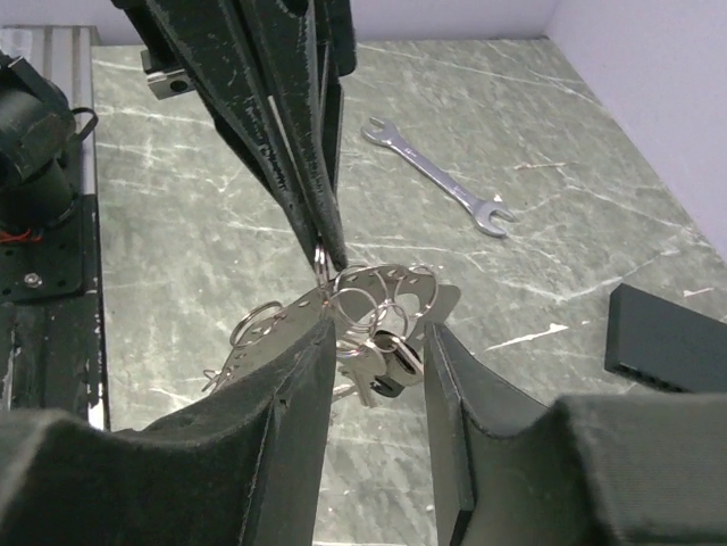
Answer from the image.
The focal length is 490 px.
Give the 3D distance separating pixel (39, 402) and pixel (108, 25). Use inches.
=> 19.6 inches
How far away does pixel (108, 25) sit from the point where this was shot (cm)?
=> 65.5 centimeters
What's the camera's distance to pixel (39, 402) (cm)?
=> 39.8 centimeters
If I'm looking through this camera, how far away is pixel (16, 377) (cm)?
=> 40.4 centimeters
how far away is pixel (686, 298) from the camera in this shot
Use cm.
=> 55.4 centimeters
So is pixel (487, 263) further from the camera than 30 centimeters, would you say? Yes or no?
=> Yes
